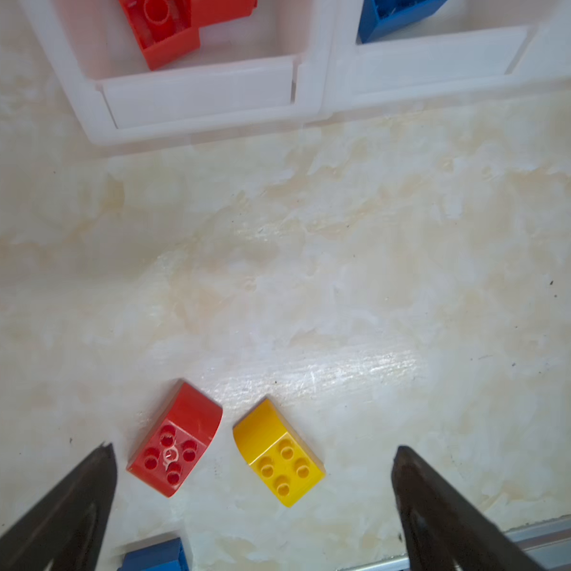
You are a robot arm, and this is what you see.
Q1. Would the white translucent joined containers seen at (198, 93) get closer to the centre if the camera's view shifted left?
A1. yes

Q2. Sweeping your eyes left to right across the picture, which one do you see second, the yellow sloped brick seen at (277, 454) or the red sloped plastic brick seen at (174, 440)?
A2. the yellow sloped brick

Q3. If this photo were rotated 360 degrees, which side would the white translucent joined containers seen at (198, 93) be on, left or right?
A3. left

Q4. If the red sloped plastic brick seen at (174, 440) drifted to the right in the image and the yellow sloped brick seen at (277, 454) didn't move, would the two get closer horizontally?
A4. yes

